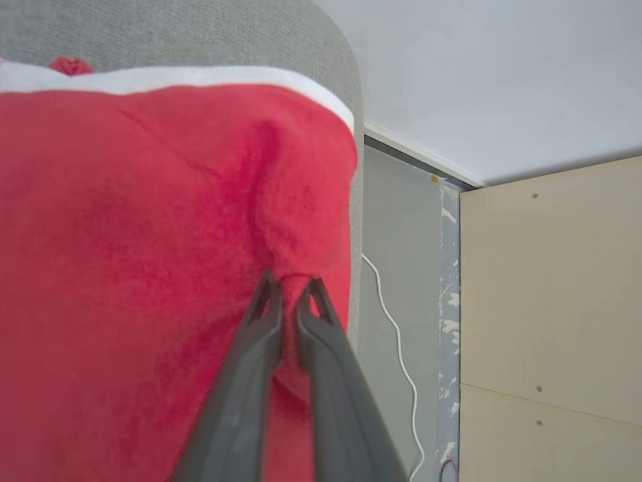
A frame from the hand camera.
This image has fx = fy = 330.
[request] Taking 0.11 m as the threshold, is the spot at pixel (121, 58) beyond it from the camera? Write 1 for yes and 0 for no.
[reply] 1
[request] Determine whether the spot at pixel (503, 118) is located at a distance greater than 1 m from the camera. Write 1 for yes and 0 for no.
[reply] 0
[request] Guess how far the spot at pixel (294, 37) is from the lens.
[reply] 0.308 m
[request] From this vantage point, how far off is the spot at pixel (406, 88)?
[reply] 0.610 m
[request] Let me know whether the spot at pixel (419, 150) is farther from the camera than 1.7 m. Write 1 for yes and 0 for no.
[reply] 0
